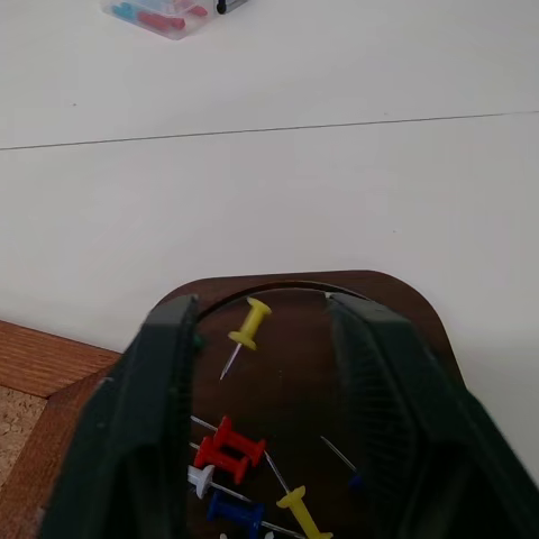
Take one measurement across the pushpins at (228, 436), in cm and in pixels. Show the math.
Actual size ≈ 2.2 cm
Endpoints: (202, 420), (260, 456)
Size in the image = sqrt((260 - 202)^2 + (456 - 420)^2) = 68 px
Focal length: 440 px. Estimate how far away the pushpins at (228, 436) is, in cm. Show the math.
Distance from the camera = focal length * actual size / size in the image = 440 * 2.2 / 68 = 14.2 cm
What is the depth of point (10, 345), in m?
0.164
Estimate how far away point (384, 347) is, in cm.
7.1
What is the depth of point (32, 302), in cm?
18.1
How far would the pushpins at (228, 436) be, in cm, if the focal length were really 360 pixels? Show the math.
Distance from the camera = focal length * actual size / size in the image = 360 * 2.2 / 68 = 11.6 cm
